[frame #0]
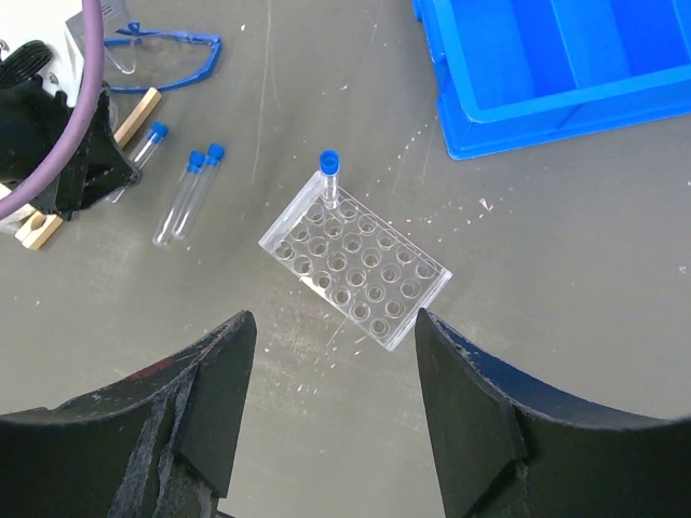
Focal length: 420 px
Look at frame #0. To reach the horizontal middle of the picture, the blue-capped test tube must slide right.
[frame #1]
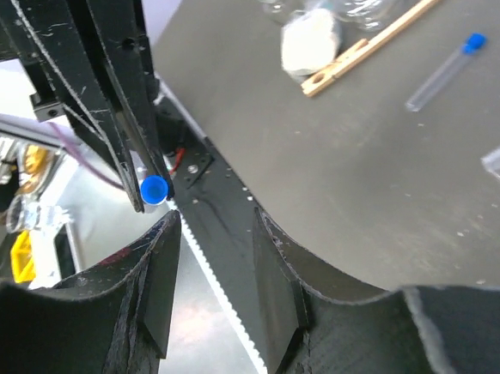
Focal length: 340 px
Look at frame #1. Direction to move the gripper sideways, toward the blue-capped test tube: right.
